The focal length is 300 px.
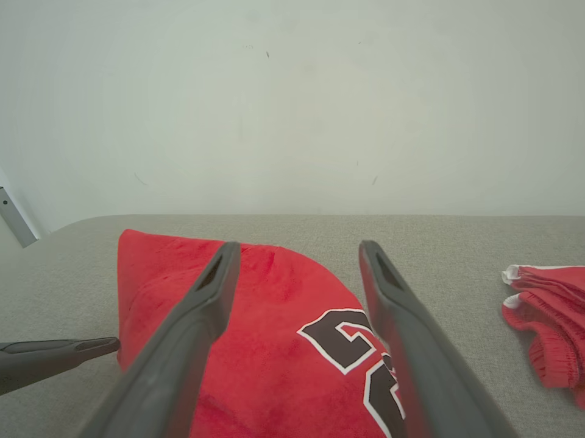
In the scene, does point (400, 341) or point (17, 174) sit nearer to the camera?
point (400, 341)

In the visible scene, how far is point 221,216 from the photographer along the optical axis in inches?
19.91

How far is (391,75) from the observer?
46.9 centimetres

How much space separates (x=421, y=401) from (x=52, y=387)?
0.315 m

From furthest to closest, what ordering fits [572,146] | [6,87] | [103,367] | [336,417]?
[6,87], [572,146], [103,367], [336,417]

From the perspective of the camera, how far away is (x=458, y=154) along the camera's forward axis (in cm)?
49.1

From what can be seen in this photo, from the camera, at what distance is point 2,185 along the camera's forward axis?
2.902 ft

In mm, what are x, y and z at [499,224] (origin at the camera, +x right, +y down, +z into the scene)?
(267, 8, 368)

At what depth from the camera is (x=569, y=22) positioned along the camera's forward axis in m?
0.369

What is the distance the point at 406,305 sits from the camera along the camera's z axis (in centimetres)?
7.7

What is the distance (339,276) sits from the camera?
304mm

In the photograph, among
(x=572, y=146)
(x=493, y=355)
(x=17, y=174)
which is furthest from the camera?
(x=17, y=174)

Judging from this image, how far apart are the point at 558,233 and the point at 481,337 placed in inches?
8.63

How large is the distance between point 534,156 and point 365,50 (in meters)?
0.326

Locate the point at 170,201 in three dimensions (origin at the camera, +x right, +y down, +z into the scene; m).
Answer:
(-0.294, -0.044, 0.737)

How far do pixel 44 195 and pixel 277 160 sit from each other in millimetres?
741

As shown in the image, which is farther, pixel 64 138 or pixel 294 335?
pixel 64 138

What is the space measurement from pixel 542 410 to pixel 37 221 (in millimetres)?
1233

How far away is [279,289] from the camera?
0.730 ft

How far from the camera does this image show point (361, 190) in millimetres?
576

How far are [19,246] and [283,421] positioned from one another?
3.769 feet

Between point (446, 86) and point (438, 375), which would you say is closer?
point (438, 375)

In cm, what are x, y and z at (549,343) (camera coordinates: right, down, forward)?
(16.3, 7.9, 17.6)
